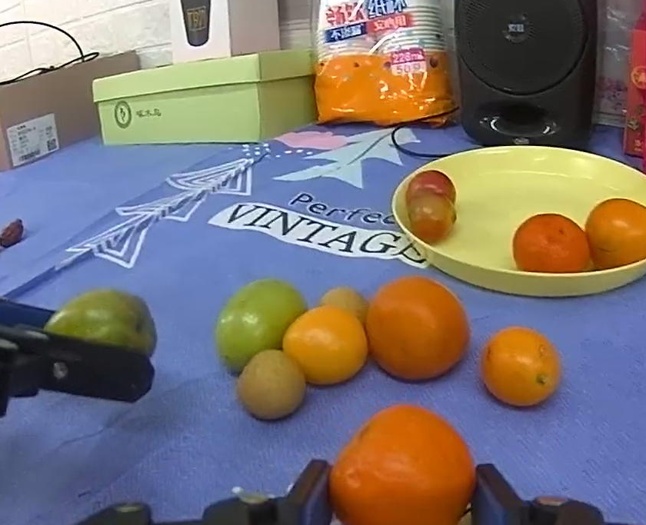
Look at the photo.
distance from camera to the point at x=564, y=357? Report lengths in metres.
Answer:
0.236
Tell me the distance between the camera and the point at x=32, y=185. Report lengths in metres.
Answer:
0.623
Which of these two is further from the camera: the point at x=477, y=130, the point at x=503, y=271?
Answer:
point at x=477, y=130
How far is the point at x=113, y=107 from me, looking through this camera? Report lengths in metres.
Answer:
0.698
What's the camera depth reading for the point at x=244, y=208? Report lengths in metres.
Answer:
0.428
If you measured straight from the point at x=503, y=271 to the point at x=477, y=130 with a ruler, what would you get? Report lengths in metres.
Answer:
0.267
